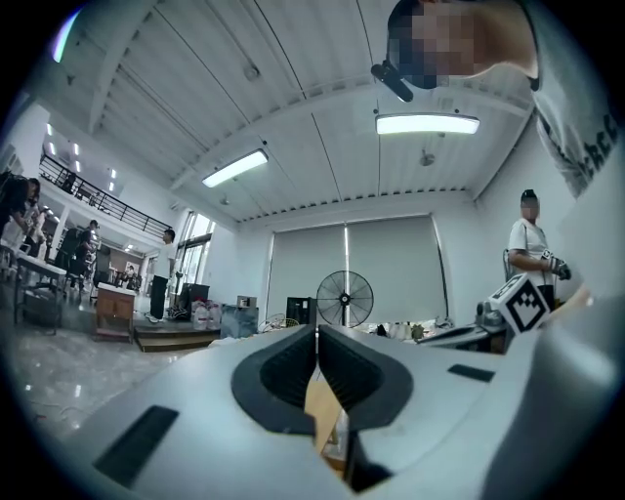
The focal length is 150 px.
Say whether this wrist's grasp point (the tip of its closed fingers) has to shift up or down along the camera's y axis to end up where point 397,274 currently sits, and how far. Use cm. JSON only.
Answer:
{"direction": "down", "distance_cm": 37.5}

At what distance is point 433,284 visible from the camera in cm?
216.2

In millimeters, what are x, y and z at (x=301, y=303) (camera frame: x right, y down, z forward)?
(-220, 797, 2162)

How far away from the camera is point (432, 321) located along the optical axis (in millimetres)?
1963

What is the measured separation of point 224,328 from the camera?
2310 millimetres

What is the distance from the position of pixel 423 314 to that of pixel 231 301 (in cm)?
398.8

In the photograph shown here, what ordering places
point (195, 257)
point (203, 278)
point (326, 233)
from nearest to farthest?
point (326, 233) < point (203, 278) < point (195, 257)

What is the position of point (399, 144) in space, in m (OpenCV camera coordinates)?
(1.116, -1.424, 1.538)

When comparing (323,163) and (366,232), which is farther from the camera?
(366,232)

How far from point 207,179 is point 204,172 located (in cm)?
51.4

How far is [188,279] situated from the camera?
14.300 ft

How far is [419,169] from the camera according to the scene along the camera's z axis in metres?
1.874

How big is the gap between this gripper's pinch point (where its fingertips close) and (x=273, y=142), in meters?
2.206

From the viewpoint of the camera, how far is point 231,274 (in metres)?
3.376

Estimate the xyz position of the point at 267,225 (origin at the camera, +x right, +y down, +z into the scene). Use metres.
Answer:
(-1.162, -0.623, 3.386)

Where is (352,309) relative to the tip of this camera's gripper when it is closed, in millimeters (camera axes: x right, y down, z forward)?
(507, 771, 1863)

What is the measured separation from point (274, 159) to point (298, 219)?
4.675 ft

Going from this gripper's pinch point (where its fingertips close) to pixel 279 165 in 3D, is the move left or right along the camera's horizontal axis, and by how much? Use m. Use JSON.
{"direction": "left", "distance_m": 0.557}

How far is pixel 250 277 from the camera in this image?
3.159 metres

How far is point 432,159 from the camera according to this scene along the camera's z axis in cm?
132.2

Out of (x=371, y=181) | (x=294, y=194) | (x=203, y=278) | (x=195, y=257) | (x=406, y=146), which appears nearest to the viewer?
(x=406, y=146)

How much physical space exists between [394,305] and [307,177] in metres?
2.627

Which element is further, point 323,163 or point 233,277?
point 233,277

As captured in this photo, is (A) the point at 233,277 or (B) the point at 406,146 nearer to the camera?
(B) the point at 406,146

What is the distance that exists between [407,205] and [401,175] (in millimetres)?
639

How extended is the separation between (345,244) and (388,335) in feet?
5.944

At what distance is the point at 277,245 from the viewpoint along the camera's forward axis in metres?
3.425
